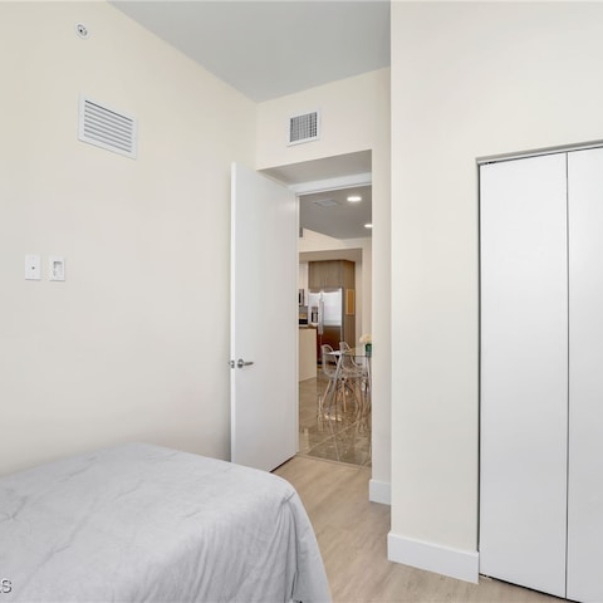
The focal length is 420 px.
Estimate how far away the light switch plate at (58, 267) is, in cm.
194.0
